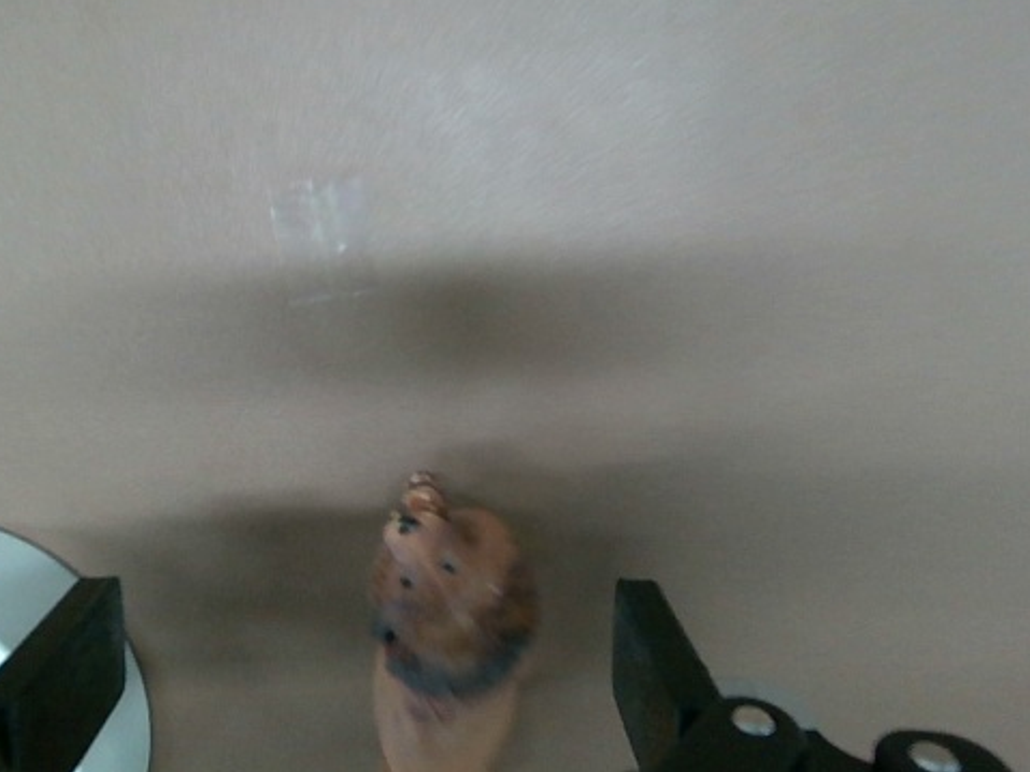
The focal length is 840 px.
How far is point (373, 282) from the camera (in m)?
0.209
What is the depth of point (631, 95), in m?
0.201
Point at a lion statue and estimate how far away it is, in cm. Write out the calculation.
Position in the image: (450, 607)
Opposite edges: (375, 631), (536, 631)
Size in the image = 536 - 375 = 161 px
Physical size ≈ 3.3 cm
Depth = focal length · physical size / size in the image = 840 · 3.3 / 161 = 17.2 cm
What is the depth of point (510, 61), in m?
0.202
